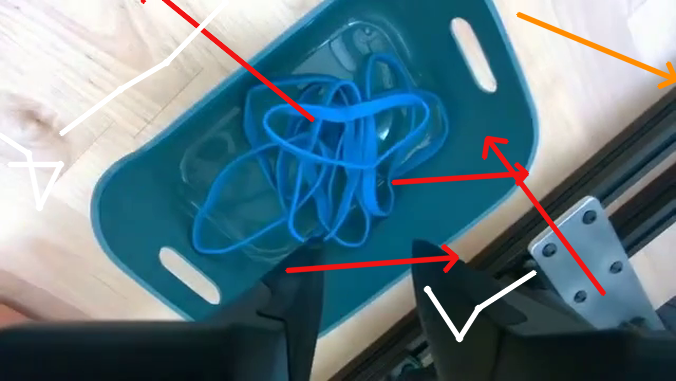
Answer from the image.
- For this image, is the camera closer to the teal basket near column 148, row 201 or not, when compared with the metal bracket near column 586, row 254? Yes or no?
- Yes
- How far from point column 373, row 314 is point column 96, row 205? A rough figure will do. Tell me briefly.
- Estimated: 17cm.
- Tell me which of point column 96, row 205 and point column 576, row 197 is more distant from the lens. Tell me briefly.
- My answer is point column 576, row 197.
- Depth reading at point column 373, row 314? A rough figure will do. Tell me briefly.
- Its depth is about 23cm.
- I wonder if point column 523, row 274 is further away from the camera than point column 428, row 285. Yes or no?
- Yes
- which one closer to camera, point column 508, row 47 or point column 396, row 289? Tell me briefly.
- Point column 508, row 47 sits closer.
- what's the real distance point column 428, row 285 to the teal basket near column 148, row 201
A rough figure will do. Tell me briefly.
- Best guess: 11cm.
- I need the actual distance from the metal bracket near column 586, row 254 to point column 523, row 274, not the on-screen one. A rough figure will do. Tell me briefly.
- Somewhere around 6cm.
